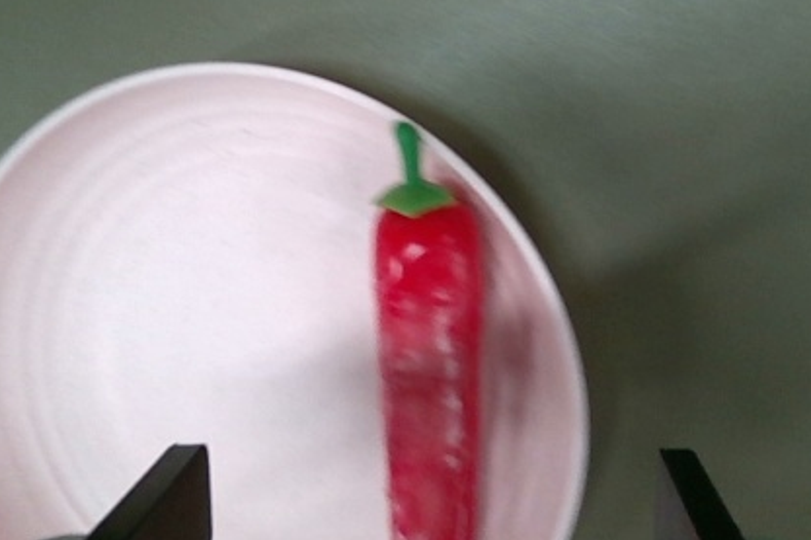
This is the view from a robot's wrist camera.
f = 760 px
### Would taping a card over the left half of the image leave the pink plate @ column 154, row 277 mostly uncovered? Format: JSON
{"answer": "no"}

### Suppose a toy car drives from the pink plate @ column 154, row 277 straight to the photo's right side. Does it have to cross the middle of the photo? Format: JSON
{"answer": "yes"}

